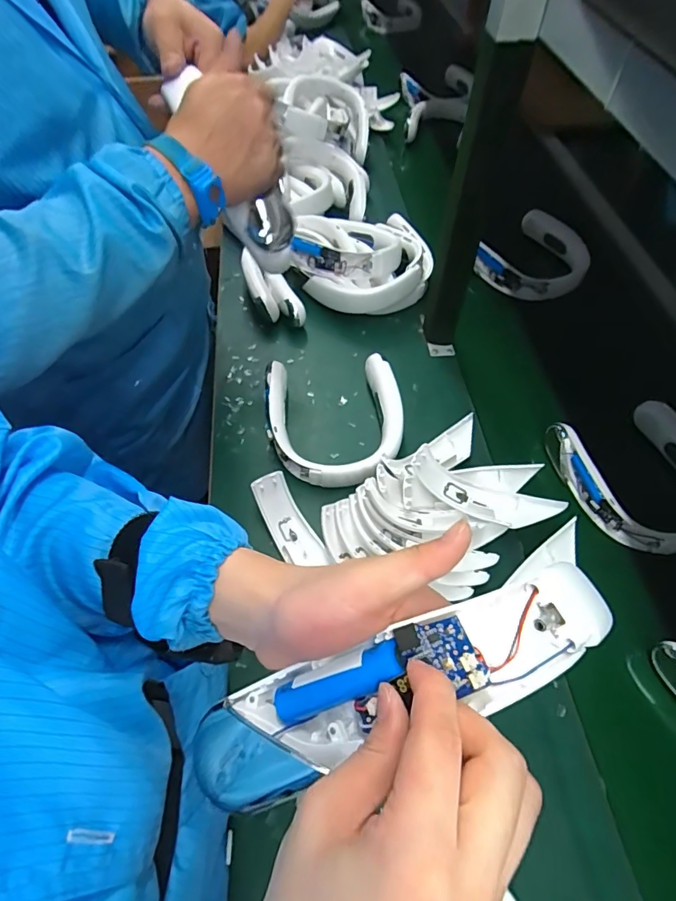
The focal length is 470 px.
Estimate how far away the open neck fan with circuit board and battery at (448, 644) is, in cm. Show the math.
Endpoints: (197, 770), (606, 602)
Real span ≈ 21.8 cm
Apparent span = √((606 - 197)² + (770 - 602)²) = 442 px
Depth = focal length · real span / apparent span = 470 · 21.8 / 442 = 23.2 cm
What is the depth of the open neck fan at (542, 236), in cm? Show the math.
Endpoints: (475, 256), (590, 256)
Real span ≈ 21.4 cm
Apparent span = 590 - 475 = 115 px
Depth = focal length · real span / apparent span = 470 · 21.4 / 115 = 87.5 cm
